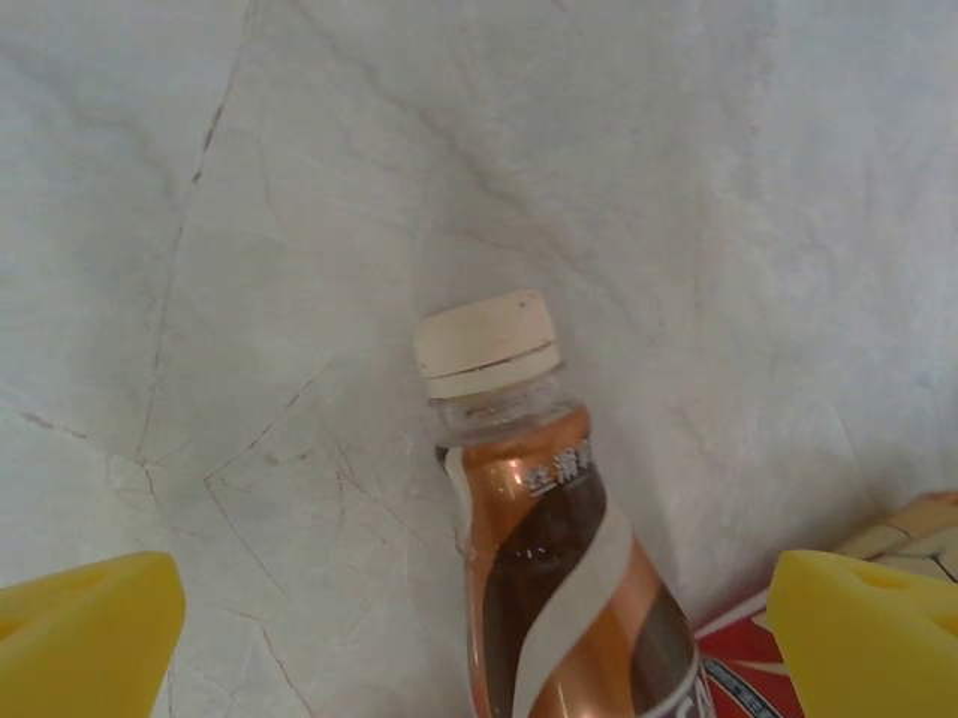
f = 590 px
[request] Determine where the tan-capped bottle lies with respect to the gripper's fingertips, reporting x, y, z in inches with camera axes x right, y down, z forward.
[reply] (0.9, 0.8, 1.1)
